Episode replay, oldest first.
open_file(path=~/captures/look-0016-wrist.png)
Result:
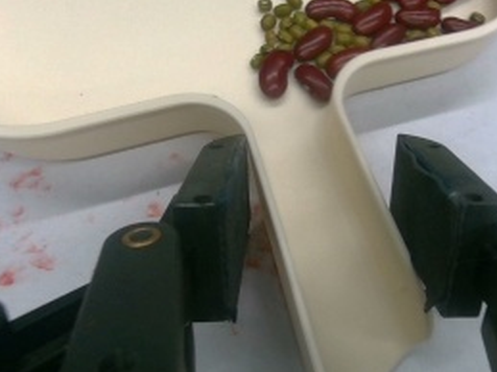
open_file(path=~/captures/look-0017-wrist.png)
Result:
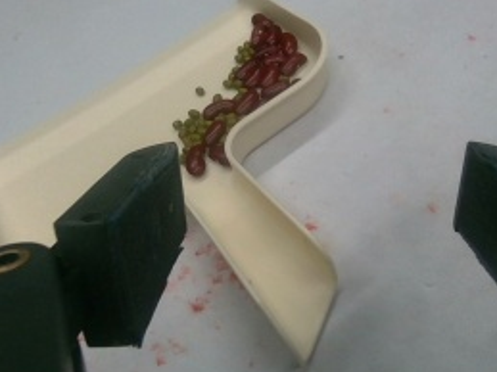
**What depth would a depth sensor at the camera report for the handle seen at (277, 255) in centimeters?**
Depth: 15.6 centimetres.

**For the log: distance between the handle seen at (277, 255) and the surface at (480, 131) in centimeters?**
9.7 centimetres or so.

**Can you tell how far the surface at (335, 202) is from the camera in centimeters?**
16.2 centimetres.

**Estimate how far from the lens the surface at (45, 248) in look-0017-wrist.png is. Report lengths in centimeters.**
That's 8.1 centimetres.

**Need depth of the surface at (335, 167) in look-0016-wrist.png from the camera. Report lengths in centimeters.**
Roughly 11.8 centimetres.

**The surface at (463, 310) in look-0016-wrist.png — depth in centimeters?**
It's roughly 7.3 centimetres from the lens.

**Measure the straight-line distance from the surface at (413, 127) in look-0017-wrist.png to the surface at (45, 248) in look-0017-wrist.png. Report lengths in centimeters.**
About 14.5 centimetres.

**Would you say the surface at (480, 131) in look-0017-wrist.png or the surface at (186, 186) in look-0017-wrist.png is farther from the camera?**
That would be the surface at (186, 186) in look-0017-wrist.png.

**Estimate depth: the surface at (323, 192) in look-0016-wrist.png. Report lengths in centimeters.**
Depth: 11.6 centimetres.

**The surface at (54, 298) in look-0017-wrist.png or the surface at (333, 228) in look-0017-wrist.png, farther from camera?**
That would be the surface at (333, 228) in look-0017-wrist.png.

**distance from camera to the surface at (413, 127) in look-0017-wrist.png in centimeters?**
Roughly 17.2 centimetres.

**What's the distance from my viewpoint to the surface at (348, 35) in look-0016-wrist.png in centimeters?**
Estimated at 13.0 centimetres.

